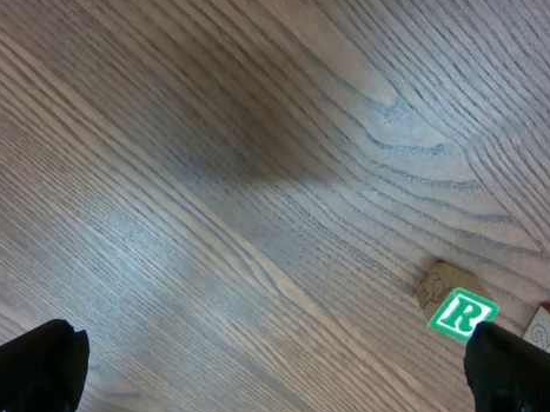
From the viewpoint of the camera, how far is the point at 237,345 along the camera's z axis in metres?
0.275

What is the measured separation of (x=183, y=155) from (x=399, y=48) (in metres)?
0.133

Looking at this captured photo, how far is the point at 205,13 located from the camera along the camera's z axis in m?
0.199

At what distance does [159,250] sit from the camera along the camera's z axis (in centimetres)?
25.0

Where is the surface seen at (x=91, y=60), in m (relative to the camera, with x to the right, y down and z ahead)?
(-0.103, -0.081, 0.210)

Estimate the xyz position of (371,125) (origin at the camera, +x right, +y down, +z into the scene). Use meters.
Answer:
(0.054, -0.045, 0.215)

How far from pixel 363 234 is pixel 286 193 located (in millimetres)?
54

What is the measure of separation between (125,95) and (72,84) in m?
0.031

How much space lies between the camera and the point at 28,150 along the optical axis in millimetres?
230

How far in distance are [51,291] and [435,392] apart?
0.288m

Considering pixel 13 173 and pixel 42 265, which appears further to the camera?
pixel 42 265

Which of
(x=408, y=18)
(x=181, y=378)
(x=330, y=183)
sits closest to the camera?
(x=408, y=18)

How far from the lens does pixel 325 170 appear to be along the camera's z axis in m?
0.226

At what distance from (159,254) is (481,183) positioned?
203 mm

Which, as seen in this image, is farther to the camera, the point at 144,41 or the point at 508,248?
the point at 508,248

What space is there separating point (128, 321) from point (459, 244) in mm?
230

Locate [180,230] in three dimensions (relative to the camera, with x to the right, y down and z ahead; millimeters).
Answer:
(-61, 16, 245)

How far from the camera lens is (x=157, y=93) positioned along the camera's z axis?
0.215 m

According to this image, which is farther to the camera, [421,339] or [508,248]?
[421,339]

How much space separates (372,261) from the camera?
245 mm

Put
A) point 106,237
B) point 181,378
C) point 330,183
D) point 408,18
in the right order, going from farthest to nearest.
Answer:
point 181,378, point 106,237, point 330,183, point 408,18

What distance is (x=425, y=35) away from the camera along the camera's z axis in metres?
0.198

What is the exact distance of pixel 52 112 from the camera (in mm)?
221
